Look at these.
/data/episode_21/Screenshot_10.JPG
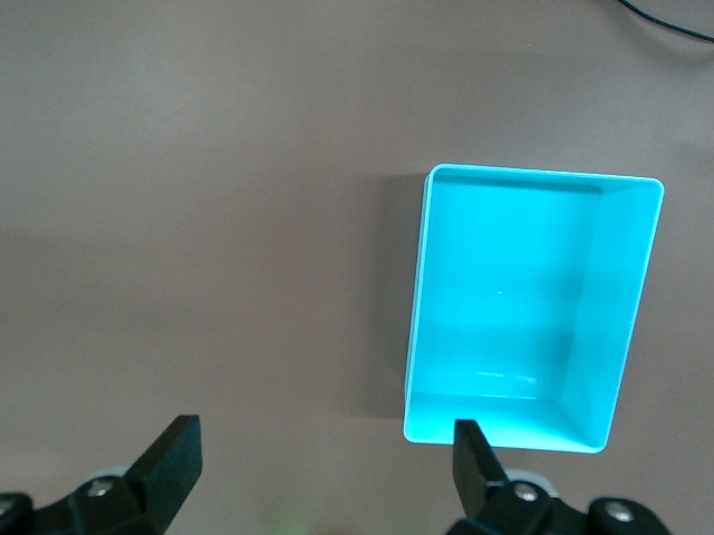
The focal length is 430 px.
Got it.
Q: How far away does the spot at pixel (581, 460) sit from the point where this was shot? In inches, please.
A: 24.5
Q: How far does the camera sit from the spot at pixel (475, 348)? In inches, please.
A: 23.1
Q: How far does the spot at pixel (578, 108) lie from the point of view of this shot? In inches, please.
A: 20.3
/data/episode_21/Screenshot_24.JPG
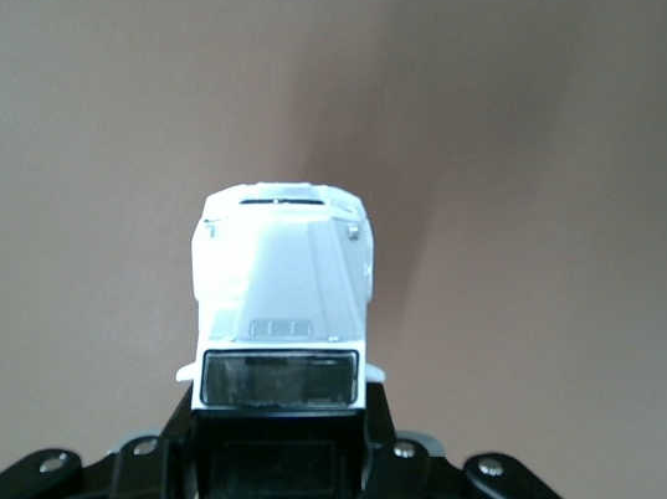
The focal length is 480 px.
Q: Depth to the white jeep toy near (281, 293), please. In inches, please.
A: 5.1
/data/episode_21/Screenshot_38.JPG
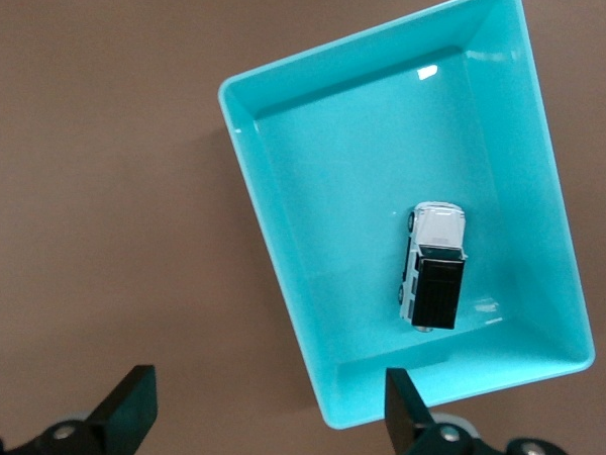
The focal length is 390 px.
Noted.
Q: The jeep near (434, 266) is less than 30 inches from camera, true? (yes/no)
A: yes
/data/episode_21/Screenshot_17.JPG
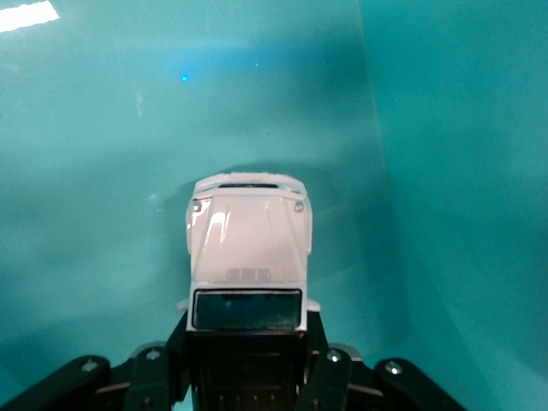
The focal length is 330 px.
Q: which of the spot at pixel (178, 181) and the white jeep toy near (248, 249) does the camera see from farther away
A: spot at pixel (178, 181)
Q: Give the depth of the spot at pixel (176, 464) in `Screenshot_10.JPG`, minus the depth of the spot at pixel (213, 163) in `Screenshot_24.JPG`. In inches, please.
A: -5.4
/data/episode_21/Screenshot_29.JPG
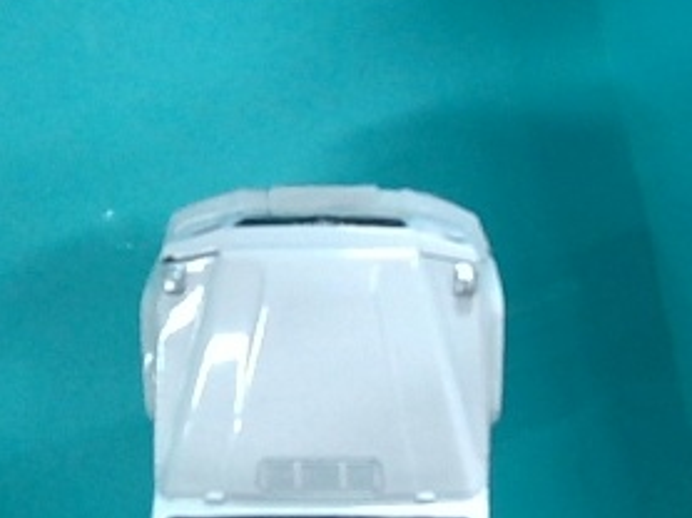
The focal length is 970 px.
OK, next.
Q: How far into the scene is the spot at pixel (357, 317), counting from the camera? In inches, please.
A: 5.1
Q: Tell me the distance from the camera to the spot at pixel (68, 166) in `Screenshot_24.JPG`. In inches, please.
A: 10.3
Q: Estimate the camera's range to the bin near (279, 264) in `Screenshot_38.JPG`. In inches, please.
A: 13.5
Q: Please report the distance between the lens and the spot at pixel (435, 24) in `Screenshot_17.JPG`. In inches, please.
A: 4.1
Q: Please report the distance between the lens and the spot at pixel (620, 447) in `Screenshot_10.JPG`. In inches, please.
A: 24.3
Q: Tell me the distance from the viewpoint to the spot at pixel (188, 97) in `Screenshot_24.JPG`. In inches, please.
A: 10.2
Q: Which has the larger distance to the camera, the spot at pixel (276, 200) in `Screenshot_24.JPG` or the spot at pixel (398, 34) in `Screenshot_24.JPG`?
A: spot at pixel (398, 34) in `Screenshot_24.JPG`
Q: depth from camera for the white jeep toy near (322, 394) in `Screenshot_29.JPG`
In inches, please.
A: 5.1
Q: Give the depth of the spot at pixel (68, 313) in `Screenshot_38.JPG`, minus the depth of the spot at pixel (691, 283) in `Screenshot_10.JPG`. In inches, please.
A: -4.1
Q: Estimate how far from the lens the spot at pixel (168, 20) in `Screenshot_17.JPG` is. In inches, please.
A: 5.0
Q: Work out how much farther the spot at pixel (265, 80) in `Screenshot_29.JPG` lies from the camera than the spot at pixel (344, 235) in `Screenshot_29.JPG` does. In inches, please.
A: 2.7
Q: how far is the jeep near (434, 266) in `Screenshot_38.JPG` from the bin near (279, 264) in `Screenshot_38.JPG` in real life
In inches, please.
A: 5.9
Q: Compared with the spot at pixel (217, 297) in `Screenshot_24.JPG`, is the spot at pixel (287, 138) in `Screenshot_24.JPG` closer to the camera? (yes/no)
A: no
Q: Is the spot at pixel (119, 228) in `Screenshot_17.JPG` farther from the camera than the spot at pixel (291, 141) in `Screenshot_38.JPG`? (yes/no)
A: no
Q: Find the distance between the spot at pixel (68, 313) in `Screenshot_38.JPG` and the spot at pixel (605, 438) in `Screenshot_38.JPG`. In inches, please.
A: 25.2
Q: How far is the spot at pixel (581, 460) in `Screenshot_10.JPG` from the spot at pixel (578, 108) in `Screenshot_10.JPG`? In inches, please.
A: 19.2
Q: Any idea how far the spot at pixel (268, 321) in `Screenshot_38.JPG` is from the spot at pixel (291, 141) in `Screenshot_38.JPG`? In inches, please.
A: 8.0
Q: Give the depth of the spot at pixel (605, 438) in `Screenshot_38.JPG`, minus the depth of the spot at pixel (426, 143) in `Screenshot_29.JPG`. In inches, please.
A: 9.2
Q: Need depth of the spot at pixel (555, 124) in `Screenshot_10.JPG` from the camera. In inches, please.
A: 20.5
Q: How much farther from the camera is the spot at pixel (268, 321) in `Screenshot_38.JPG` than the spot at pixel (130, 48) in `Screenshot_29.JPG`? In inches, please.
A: 9.9
